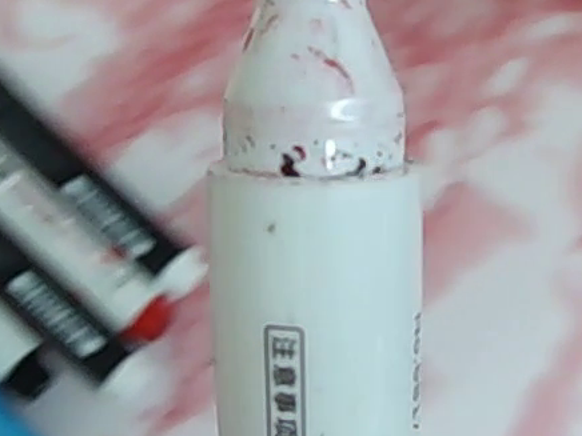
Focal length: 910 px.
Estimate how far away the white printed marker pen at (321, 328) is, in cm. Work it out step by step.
Real size ≈ 1.5 cm
Endpoints: (212, 328), (418, 328)
Size in pixels = 418 - 212 = 206 px
Depth = focal length × real size / size in pixels = 910 × 1.5 / 206 = 6.6 cm
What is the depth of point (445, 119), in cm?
29.4
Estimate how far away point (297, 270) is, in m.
0.06
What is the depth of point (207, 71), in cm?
28.5
